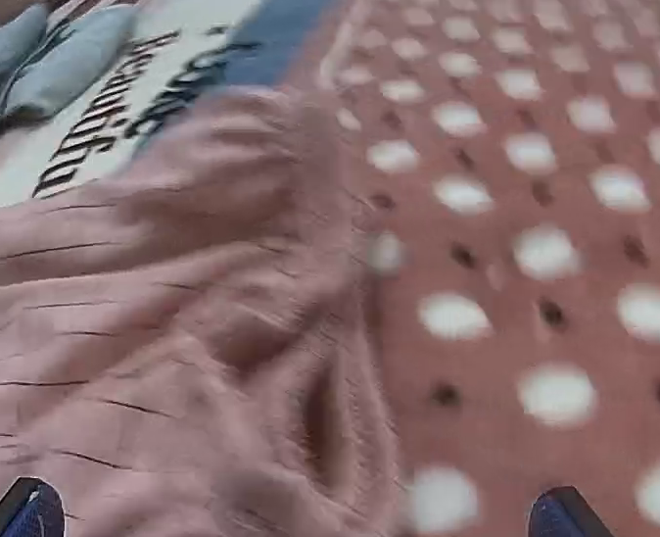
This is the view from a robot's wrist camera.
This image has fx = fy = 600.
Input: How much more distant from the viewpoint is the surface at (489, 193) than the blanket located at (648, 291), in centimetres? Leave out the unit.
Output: 5.3
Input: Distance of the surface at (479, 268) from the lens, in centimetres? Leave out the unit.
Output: 19.2
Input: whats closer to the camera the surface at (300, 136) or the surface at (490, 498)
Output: surface at (490, 498)
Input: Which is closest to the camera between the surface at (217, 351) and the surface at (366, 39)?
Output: surface at (217, 351)
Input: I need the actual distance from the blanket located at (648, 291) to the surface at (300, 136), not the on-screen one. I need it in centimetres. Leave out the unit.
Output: 12.0
